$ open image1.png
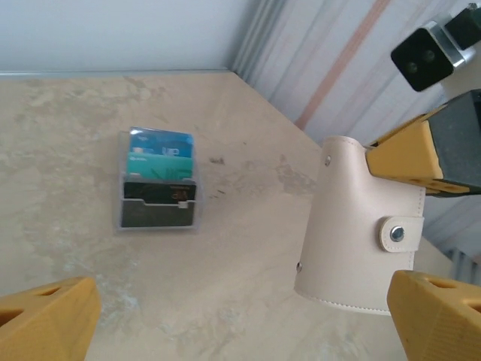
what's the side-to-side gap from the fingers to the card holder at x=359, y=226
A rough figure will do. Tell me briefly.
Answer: Roughly 73 mm right.
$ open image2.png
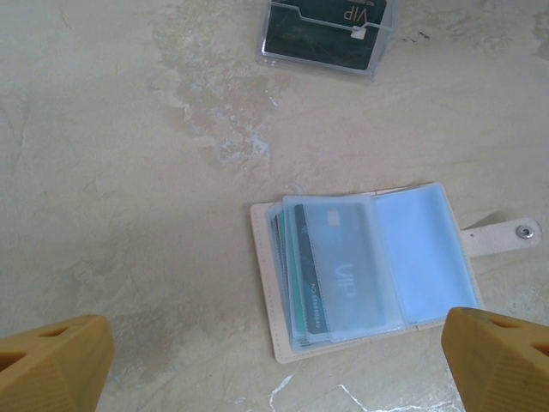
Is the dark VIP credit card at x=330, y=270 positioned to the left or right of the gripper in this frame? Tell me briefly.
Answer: Easy: right.
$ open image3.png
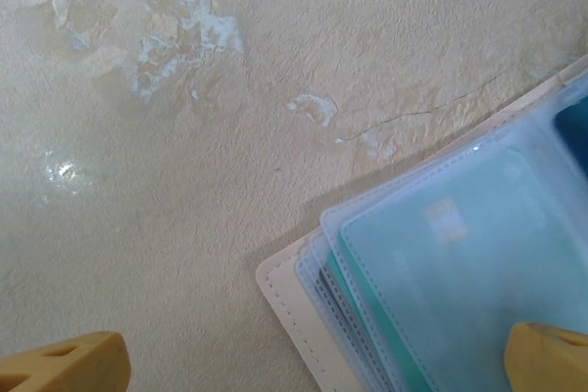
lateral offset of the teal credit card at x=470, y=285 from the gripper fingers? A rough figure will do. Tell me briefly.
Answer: Roughly 41 mm right.
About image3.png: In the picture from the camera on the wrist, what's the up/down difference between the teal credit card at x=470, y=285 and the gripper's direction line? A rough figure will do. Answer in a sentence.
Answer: I'd say 10 mm up.
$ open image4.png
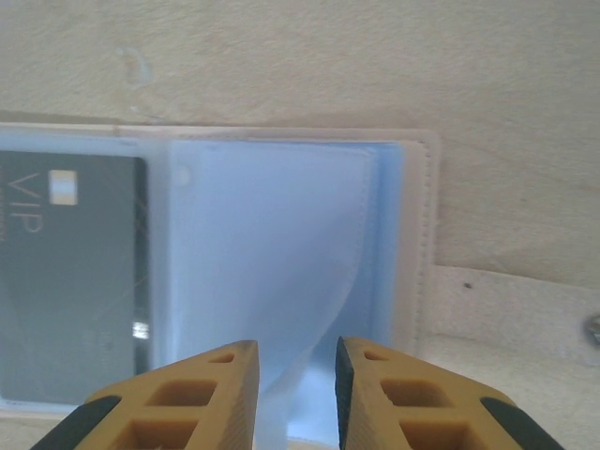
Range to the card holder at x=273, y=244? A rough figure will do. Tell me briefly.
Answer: Maybe 116 mm.
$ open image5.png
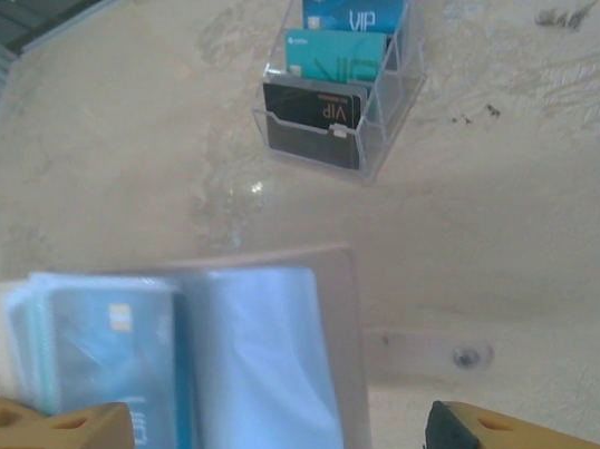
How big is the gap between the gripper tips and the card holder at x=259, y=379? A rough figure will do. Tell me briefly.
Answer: Looks like 76 mm.
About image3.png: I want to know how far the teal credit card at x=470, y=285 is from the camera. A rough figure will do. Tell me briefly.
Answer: Around 98 mm.
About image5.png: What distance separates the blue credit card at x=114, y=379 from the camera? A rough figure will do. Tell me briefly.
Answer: Somewhere near 173 mm.
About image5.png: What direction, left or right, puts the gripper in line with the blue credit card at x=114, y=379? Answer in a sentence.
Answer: It's left for the blue credit card at x=114, y=379.
